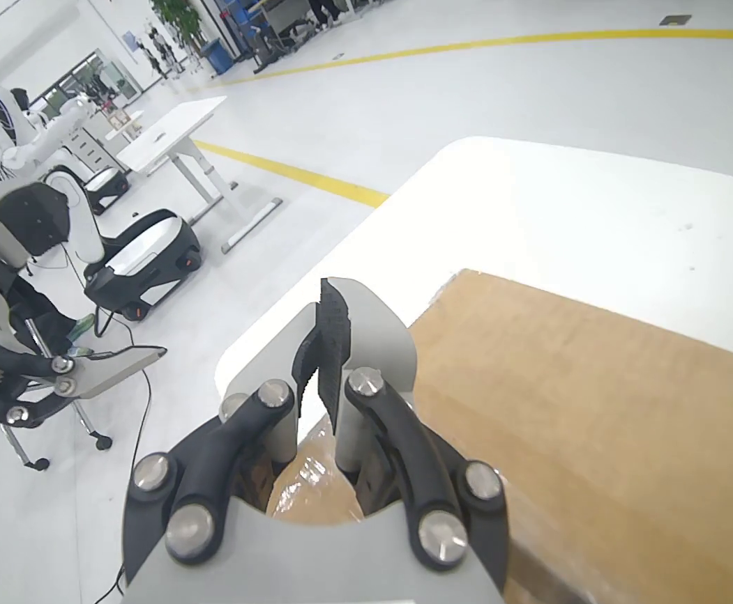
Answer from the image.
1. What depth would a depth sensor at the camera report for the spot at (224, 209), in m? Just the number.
2.23
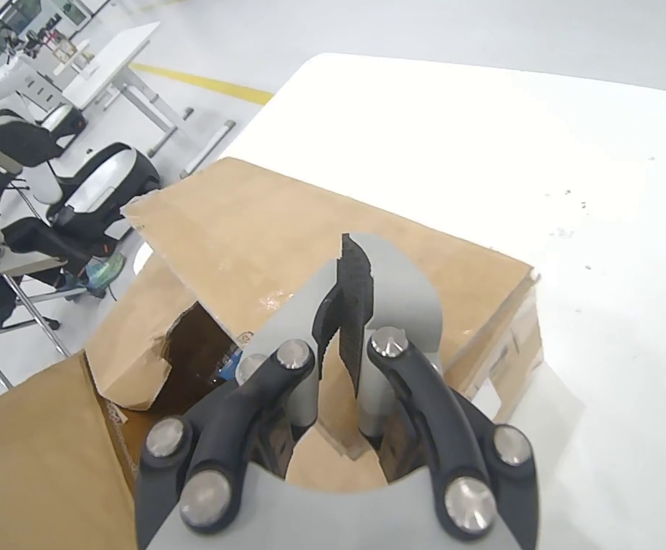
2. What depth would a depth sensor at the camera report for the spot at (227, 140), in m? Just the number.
2.05
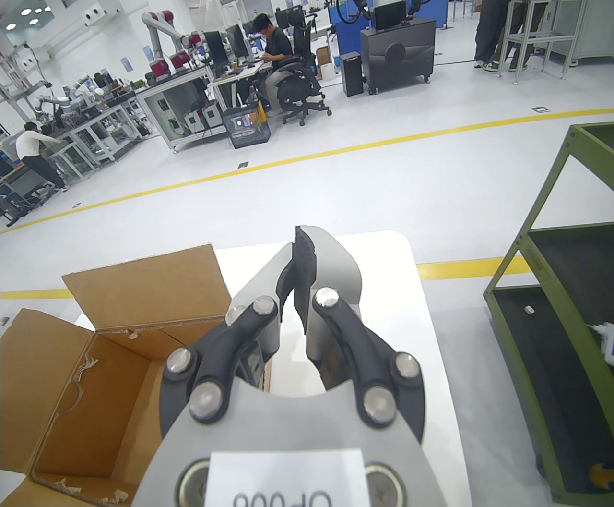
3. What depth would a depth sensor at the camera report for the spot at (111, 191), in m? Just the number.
3.17
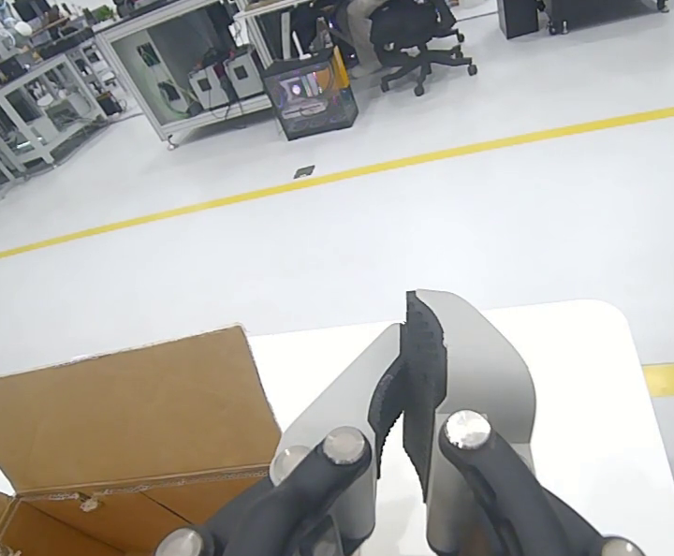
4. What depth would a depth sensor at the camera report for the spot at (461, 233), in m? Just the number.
1.80
